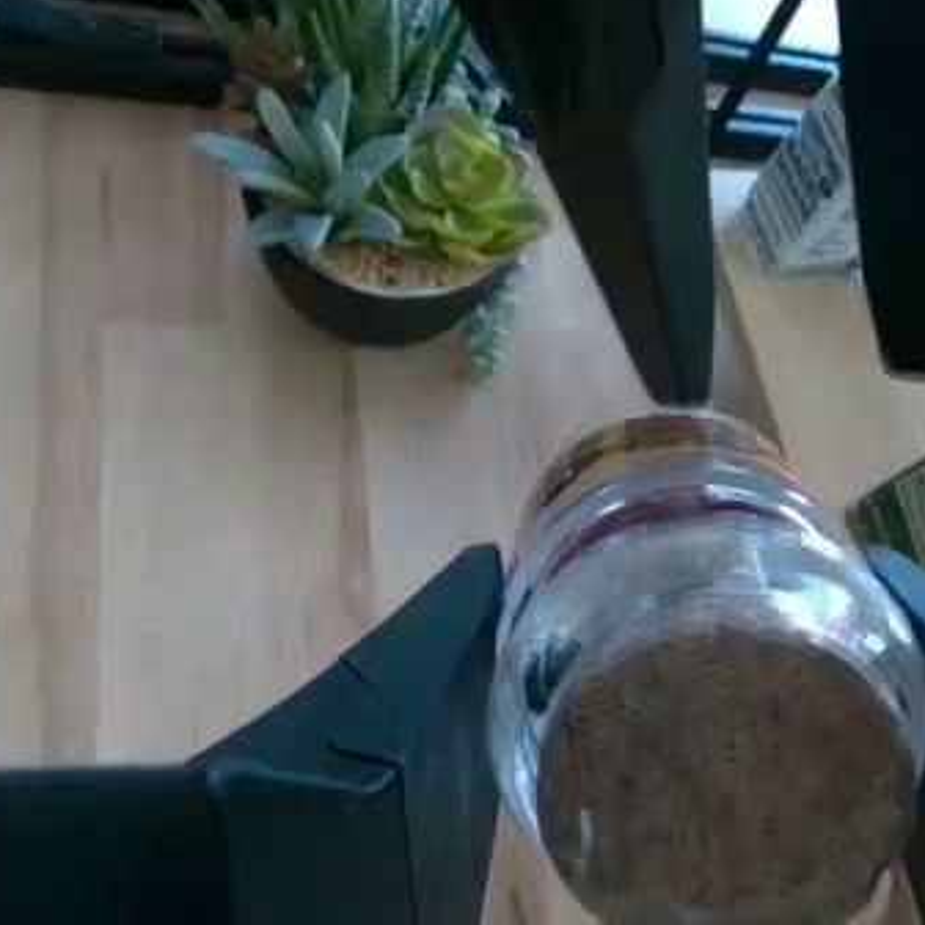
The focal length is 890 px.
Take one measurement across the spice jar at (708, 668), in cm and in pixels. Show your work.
Actual size ≈ 3.6 cm
Edges: (499, 668), (923, 668)
Apparent size = 923 - 499 = 424 px
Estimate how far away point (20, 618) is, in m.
0.272
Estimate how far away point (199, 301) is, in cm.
33.6
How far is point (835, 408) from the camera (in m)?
0.364
